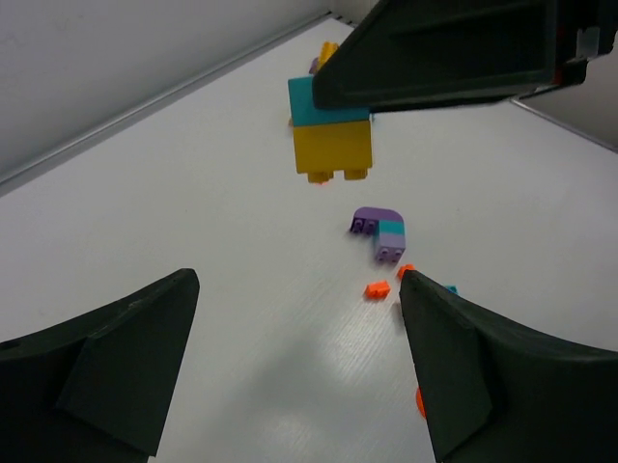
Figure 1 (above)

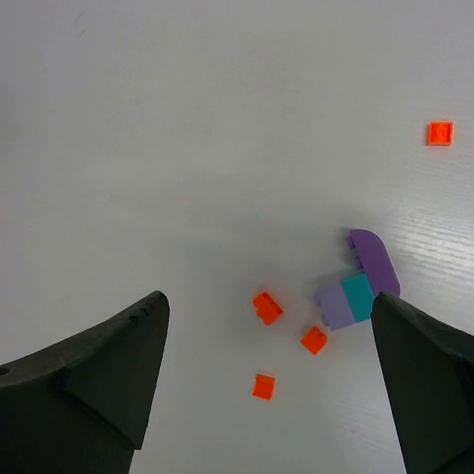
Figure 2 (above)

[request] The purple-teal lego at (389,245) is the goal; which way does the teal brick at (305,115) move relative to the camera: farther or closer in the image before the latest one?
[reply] farther
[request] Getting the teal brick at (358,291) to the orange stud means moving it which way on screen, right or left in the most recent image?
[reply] left
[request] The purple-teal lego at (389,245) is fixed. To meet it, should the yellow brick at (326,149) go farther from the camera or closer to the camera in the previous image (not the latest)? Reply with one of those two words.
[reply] farther
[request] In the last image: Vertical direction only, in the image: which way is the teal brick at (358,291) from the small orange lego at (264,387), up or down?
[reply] up
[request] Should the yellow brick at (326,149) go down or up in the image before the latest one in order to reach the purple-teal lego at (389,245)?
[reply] down
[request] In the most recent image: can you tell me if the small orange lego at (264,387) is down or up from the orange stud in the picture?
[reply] down
